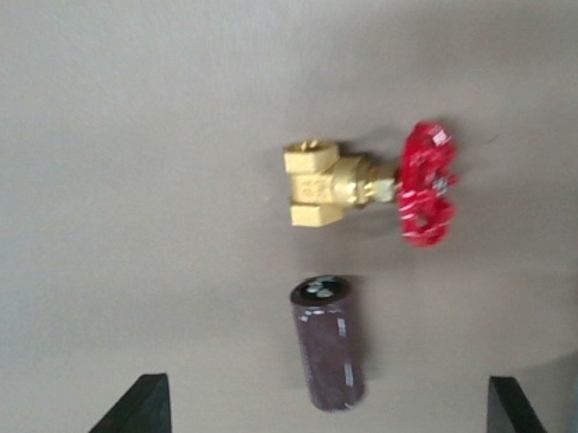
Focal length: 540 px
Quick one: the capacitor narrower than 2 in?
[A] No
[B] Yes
[B] Yes
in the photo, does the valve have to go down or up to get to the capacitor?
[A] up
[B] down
[B] down
